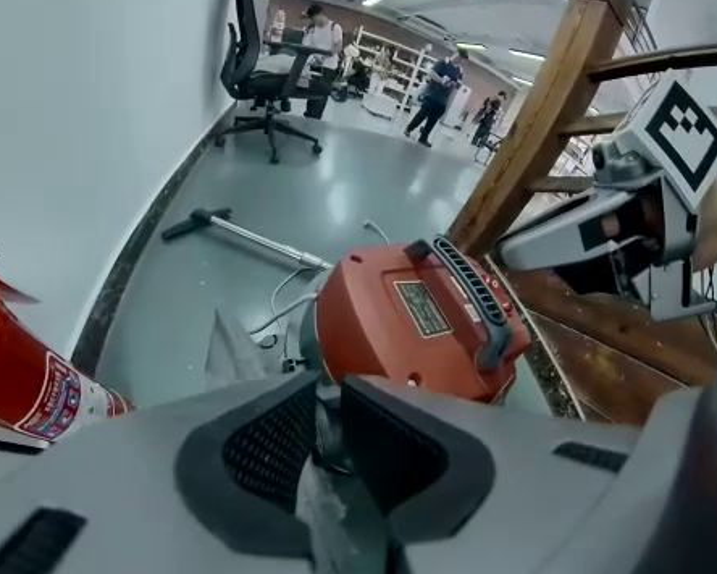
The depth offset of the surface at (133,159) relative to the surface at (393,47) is -3.1 m.
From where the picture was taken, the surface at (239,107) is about 1.5 m away.
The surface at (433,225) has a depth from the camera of 1.4 m.
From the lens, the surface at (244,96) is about 1.0 m away.
